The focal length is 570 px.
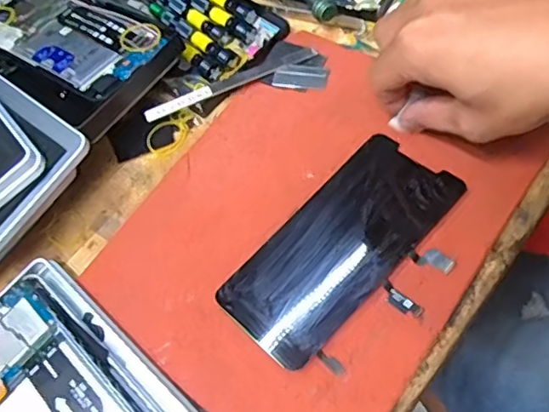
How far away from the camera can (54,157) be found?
1.154ft

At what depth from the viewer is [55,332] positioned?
12.93 inches

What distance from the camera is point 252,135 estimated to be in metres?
0.389

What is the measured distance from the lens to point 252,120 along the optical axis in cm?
39.6

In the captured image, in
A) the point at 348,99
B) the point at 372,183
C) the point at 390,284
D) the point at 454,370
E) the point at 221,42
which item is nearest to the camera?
the point at 390,284

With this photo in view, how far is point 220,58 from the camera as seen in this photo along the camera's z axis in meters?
0.418

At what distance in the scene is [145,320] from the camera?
338 millimetres

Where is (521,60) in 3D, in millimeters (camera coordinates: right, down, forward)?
(114, -68, 265)

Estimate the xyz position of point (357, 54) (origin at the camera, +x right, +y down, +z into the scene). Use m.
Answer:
(0.058, -0.107, 0.406)

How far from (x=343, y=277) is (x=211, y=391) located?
0.096 metres

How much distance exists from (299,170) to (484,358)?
10.43 inches

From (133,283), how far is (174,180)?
0.075 m

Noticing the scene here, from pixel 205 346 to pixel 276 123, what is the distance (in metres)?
0.157

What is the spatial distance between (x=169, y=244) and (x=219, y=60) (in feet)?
0.472

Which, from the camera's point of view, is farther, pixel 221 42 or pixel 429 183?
pixel 221 42

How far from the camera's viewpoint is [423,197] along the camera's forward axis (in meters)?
0.341

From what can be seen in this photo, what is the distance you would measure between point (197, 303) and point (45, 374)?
0.091 m

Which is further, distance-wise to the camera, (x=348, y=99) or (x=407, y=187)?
(x=348, y=99)

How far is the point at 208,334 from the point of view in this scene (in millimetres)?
327

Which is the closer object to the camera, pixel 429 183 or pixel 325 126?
pixel 429 183

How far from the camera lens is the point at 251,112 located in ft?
1.310

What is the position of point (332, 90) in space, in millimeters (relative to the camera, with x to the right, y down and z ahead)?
(40, -80, 396)

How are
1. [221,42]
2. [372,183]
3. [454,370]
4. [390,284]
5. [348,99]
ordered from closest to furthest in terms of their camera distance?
[390,284]
[372,183]
[348,99]
[221,42]
[454,370]
